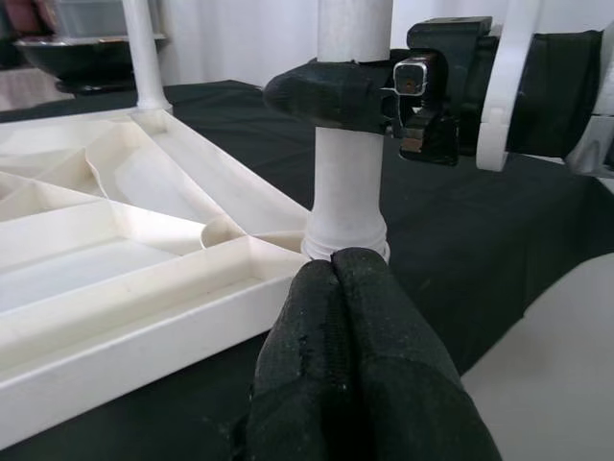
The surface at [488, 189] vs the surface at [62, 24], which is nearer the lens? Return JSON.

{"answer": "surface at [488, 189]"}

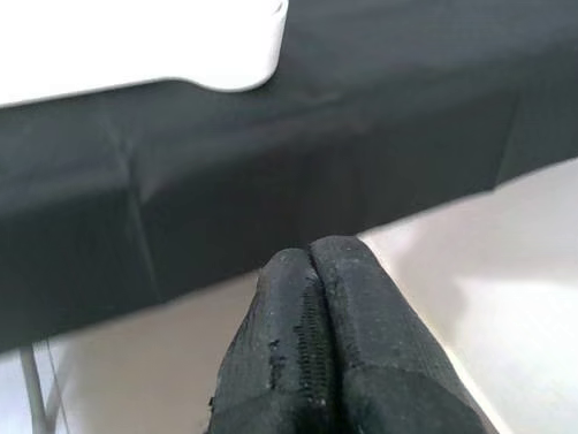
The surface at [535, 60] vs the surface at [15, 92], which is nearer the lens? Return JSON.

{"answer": "surface at [15, 92]"}

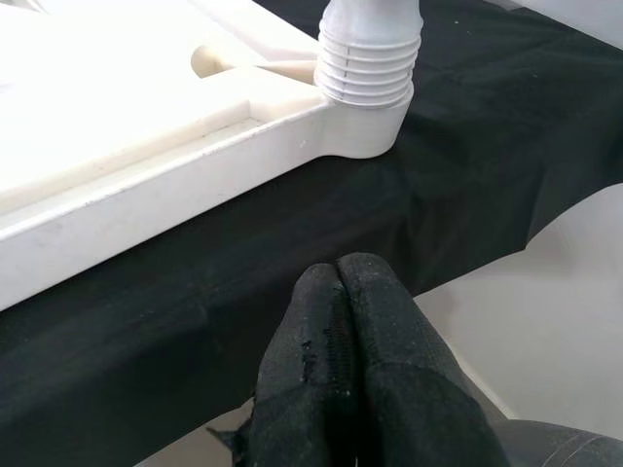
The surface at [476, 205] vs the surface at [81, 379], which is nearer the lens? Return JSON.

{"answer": "surface at [81, 379]"}

